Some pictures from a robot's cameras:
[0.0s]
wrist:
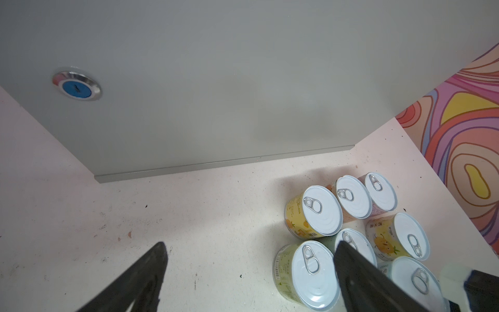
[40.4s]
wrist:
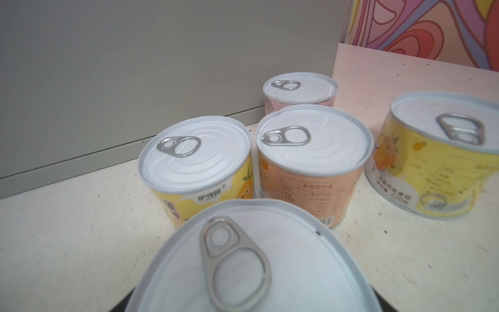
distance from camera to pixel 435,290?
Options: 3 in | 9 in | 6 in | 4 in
4 in
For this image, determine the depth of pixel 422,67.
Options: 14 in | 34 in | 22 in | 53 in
14 in
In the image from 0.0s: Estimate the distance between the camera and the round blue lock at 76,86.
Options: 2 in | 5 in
5 in
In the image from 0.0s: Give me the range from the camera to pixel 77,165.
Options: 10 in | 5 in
10 in
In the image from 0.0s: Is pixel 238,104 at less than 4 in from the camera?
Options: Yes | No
No
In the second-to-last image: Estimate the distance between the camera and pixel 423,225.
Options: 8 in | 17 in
17 in
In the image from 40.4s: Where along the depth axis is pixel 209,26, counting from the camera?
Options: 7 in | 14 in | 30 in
7 in
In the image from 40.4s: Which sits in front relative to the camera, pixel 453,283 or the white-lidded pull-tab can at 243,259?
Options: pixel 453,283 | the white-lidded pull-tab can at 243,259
the white-lidded pull-tab can at 243,259
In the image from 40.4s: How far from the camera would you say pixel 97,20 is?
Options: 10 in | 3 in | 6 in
6 in
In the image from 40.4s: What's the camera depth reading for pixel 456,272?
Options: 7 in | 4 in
4 in
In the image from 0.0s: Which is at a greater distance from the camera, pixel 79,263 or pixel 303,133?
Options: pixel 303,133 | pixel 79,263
pixel 303,133
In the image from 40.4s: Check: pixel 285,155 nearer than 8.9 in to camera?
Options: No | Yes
Yes
